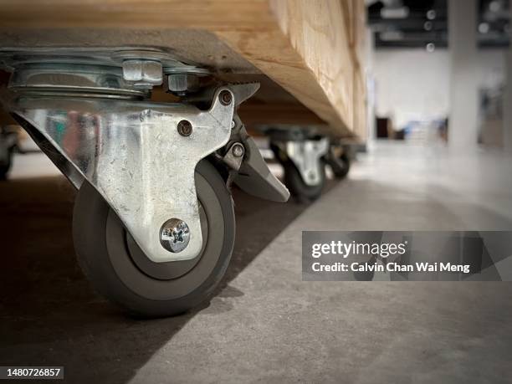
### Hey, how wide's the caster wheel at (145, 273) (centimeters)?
7.2 cm.

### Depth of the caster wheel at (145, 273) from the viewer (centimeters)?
41.5 cm.

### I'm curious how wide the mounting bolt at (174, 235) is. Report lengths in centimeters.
1.6 cm.

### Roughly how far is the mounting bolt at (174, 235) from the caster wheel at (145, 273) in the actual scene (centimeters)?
2.4 cm.

